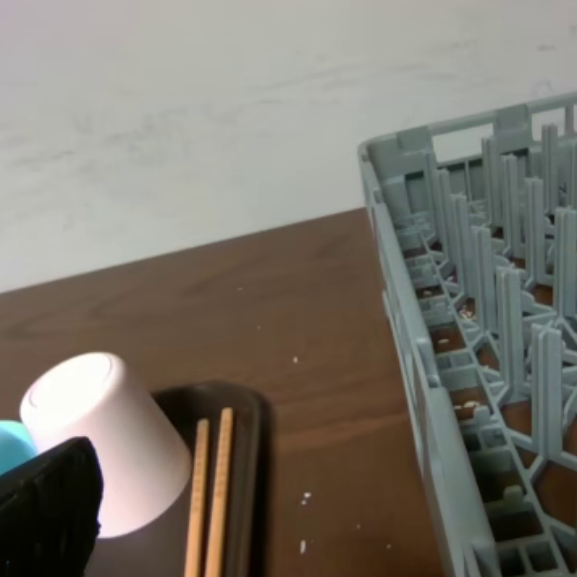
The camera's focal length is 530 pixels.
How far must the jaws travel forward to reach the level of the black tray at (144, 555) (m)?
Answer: 0.121 metres.
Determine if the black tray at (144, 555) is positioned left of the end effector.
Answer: yes
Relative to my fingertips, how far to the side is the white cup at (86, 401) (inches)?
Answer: Estimate: 5.2 inches to the left.
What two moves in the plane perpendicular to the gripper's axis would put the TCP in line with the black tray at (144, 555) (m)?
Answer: Move the gripper 0.106 metres to the left and 0.173 metres down.
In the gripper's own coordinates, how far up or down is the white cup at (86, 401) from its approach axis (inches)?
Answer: The gripper's vertical error to the white cup at (86, 401), expressed in its own frame, is 3.6 inches down.
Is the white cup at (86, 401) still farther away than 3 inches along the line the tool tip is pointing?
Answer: yes
